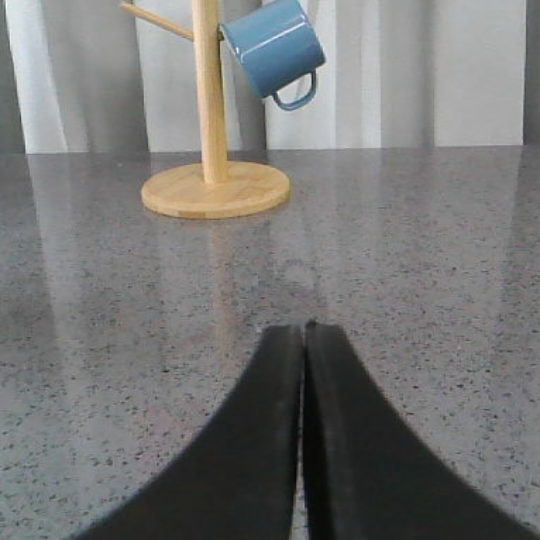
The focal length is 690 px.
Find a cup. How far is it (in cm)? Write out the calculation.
Position in the image: (274, 44)
Endpoints: (247, 72), (316, 38)
Size in pixels = sqrt((316 - 247)**2 + (72 - 38)**2) = 77 px
True size ~ 6.4 cm
Depth = focal length * true size / size in pixels = 690 * 6.4 / 77 = 57.4 cm
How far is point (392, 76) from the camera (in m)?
0.743
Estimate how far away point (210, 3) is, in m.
0.563
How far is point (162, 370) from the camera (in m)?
0.359
